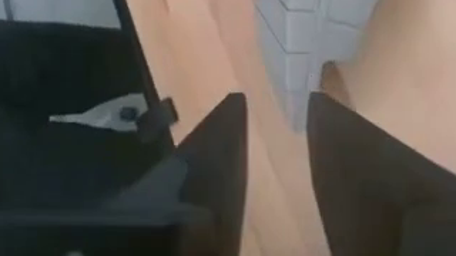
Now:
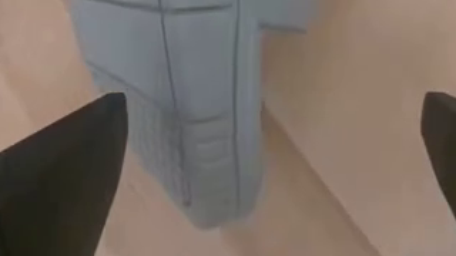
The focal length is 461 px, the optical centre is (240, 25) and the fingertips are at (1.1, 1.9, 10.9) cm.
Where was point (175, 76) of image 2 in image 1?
[289, 73]
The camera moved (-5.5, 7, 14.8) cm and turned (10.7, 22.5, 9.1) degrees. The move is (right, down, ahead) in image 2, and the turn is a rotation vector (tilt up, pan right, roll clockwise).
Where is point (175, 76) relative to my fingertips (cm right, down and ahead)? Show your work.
In image 1: (289, 73)
Lens distortion: small
Without the rotation = (289, 73) rotated by (-10.7, -22.5, -9.1) degrees = (118, 173)
Shift in y = 173 - 76 = 97 px
Pixels from centre = 173 - 25 = 148 px
Depth = (focal length × move down - pixels from centre × move ahead) / shift = (461 × 7 - 148 × 14.8) / 97 = (3227 - 2190.4) / 97 = 1036.6 / 97 = 10.7 cm
Right of the camera = (x - centre x) × depth / focal length = (175 - 240) × 10.7 / 461 = -1.5 cm
Down from the camera = (y - centre y) × depth / focal length = (76 - 25) × 10.7 / 461 = 1.2 cm
Offset = (right, down, depth) - fingertips = (-1.5, 1.2, 10.7) - (1.1, 1.9, 10.9) = (-2.6, -0.7, -0.2) cm
Between the fingers? maybe
